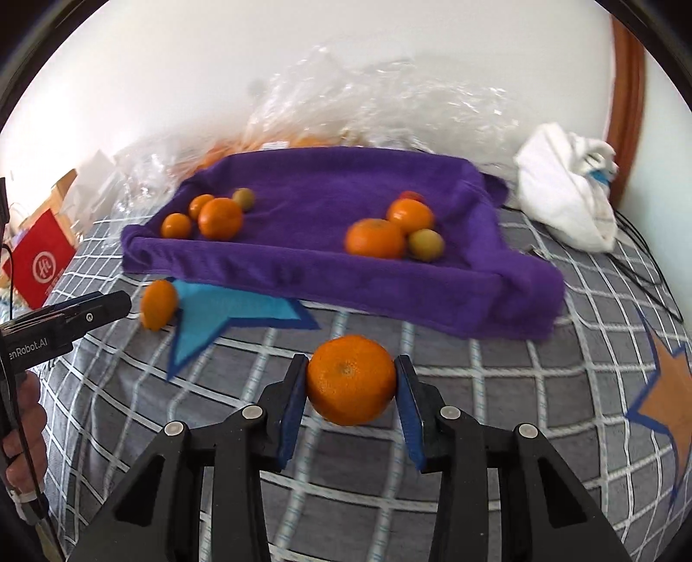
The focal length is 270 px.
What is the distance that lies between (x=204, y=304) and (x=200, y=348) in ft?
0.134

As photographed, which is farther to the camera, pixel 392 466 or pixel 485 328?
pixel 485 328

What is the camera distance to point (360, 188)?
10.98 inches

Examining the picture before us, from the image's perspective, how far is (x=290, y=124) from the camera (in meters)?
0.356

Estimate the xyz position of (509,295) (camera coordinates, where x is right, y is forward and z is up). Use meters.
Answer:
(0.093, 0.137, -0.001)

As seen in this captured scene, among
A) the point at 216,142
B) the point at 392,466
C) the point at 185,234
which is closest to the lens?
the point at 392,466

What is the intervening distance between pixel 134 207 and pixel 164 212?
165 mm

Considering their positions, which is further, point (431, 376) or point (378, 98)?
point (378, 98)

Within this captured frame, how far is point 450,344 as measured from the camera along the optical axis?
15.1cm

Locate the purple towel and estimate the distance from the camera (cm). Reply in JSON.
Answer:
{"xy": [329, 264], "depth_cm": 15.8}

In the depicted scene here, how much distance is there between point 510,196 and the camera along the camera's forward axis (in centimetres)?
26.3

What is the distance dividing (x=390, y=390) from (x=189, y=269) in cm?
18.7

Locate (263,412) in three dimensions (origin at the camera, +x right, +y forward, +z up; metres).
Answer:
(-0.027, 0.075, -0.037)

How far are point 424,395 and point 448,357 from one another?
0.067m

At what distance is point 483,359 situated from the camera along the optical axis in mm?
142

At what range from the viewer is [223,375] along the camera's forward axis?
0.478ft

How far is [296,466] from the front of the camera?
0.110m

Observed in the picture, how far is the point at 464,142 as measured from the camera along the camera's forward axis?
12.71 inches

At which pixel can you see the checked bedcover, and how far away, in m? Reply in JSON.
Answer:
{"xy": [504, 397], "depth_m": 0.124}
